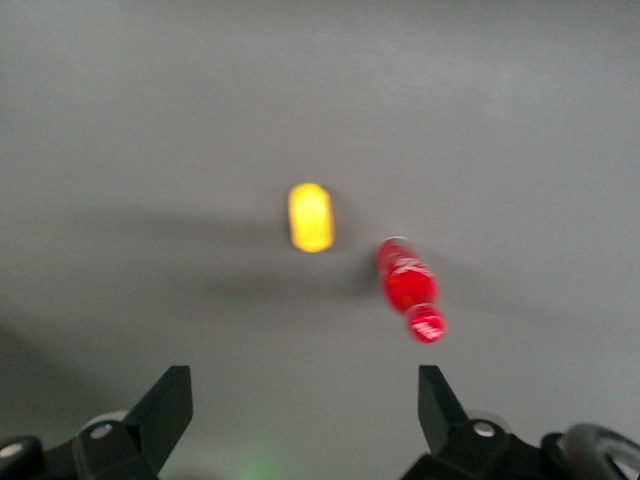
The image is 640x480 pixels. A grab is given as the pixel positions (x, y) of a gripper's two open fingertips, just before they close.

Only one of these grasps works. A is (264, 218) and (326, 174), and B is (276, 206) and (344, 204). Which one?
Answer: B

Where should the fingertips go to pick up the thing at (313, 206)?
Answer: [[285, 217], [336, 215]]

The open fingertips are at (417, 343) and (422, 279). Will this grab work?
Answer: Yes

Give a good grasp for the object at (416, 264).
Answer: [[382, 295], [456, 318]]

